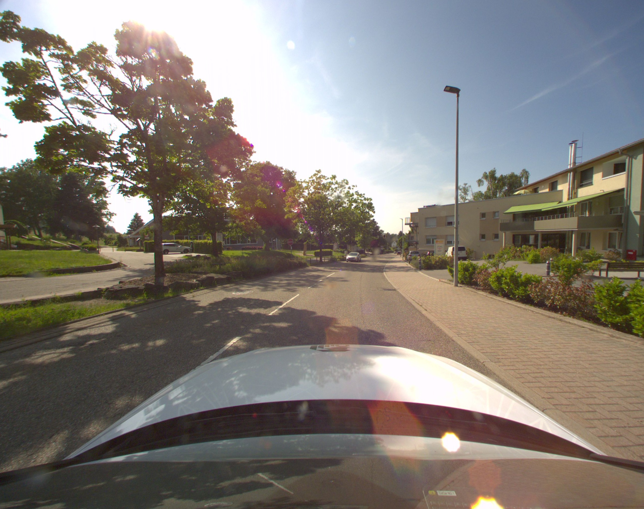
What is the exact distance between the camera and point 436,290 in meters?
9.17

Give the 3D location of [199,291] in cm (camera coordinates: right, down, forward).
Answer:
(-493, 146, 936)

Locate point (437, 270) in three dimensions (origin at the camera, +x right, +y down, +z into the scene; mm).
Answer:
(8430, 1302, 18336)

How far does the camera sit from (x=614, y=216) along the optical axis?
18894 mm

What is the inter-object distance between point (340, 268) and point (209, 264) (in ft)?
41.0

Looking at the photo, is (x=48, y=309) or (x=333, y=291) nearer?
(x=48, y=309)

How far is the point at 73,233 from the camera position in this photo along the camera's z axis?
7780 centimetres

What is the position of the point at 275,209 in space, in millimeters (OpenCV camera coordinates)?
(-8384, -7076, 39510)

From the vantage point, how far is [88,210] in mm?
75114

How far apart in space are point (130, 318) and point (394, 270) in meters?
17.3

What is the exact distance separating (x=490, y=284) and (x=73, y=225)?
342 ft

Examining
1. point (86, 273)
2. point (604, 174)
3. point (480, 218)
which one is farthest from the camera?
point (480, 218)

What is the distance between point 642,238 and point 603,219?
2.44 m

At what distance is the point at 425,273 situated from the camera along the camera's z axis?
17005 mm

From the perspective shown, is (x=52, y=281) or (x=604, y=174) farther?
(x=604, y=174)

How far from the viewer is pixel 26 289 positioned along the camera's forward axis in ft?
32.7

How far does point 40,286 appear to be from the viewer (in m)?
10.7

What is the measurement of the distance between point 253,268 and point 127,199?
701 centimetres

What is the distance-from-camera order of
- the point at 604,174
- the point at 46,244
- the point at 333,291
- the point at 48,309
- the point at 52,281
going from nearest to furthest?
1. the point at 48,309
2. the point at 333,291
3. the point at 52,281
4. the point at 604,174
5. the point at 46,244

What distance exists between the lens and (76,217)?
239 feet

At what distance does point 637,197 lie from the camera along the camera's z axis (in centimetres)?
1760

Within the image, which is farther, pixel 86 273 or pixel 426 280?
pixel 86 273

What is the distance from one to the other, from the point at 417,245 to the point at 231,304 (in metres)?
41.6
